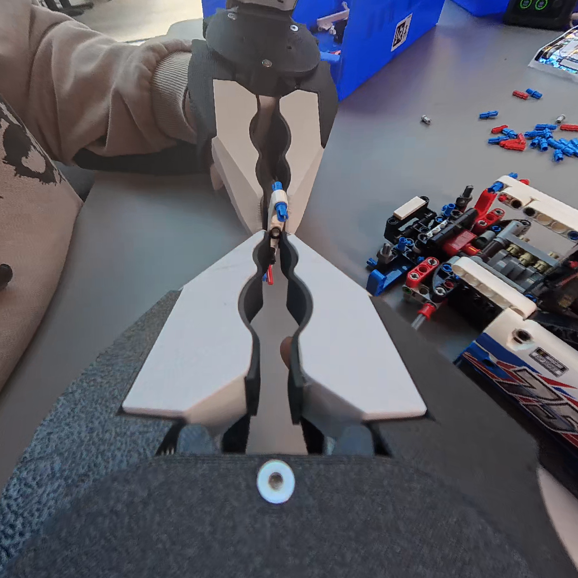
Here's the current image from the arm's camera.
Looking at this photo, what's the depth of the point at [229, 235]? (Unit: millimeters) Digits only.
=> 254
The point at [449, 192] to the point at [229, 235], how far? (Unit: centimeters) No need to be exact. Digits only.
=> 19
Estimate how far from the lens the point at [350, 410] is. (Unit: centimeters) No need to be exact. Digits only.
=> 7
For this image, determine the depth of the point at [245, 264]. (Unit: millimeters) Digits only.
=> 107
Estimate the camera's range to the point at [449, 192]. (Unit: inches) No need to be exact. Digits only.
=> 10
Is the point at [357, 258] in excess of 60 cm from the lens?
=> no
